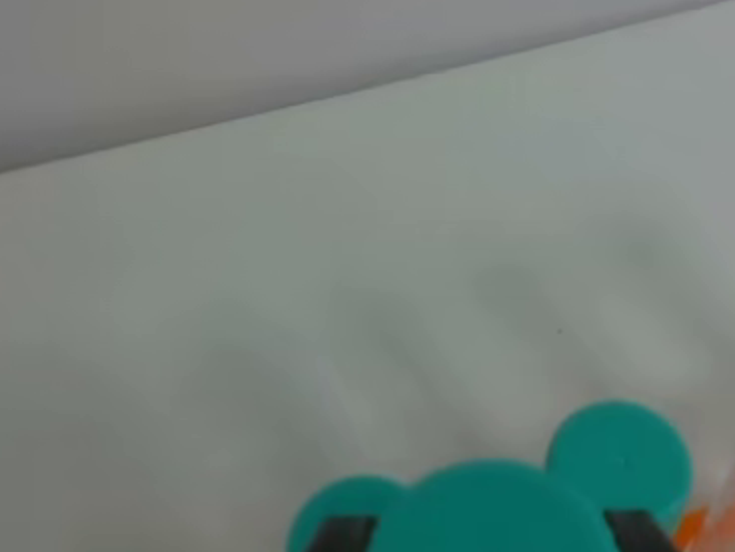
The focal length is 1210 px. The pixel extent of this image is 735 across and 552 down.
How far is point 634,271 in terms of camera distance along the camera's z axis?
0.346 meters

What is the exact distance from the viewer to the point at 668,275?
34.4 centimetres

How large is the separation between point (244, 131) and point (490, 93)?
8.0 centimetres

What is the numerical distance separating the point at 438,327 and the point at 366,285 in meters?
0.026

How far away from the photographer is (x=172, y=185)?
376 mm

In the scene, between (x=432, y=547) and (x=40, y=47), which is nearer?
(x=432, y=547)

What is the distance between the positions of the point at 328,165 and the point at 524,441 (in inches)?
4.50

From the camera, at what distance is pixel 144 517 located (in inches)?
12.01

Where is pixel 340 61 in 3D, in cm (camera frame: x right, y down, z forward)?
(-0.9, -7.2, 40.9)

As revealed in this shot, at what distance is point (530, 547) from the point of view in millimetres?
93

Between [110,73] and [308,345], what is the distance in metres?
0.114

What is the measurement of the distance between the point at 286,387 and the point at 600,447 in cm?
16.6

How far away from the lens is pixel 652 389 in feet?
1.051

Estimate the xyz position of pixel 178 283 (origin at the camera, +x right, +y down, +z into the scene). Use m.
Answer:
(-0.054, 0.002, 0.351)

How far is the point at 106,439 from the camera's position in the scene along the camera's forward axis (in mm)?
320

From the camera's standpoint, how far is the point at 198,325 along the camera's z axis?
34.2 cm

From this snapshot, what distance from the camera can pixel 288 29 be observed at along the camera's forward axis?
1.287 feet

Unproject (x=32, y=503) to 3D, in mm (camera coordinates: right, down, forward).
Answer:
(-83, 56, 310)

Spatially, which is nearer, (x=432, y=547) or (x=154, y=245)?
(x=432, y=547)

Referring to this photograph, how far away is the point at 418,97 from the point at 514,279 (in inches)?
3.21
